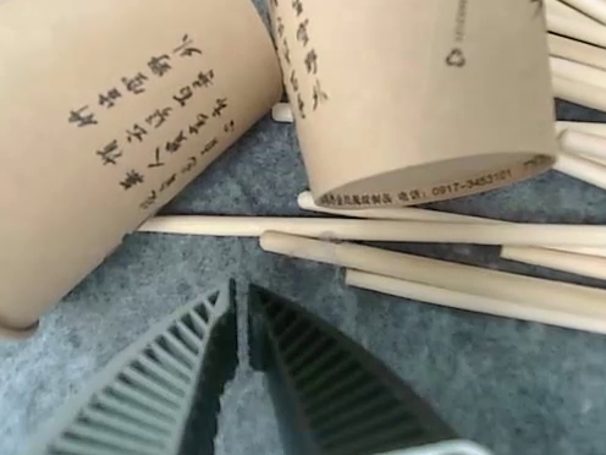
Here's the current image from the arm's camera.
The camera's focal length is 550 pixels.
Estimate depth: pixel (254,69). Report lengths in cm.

12.5 cm

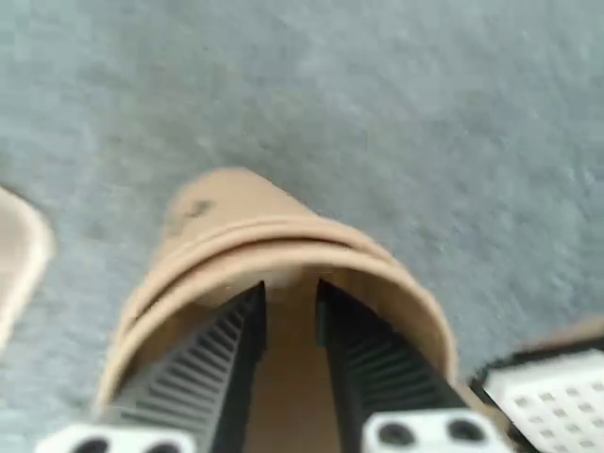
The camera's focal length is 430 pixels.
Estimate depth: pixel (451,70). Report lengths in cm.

17.8 cm

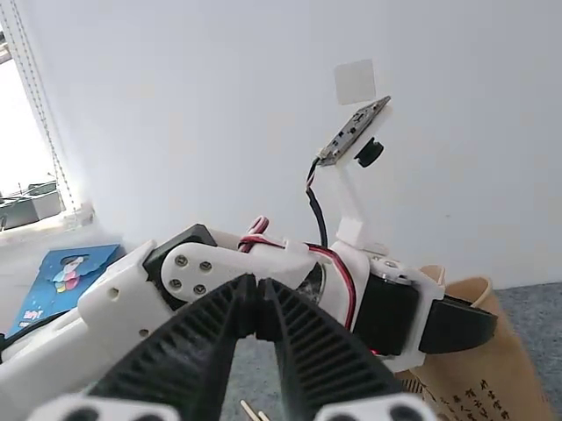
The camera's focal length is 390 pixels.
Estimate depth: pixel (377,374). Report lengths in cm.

8.6 cm

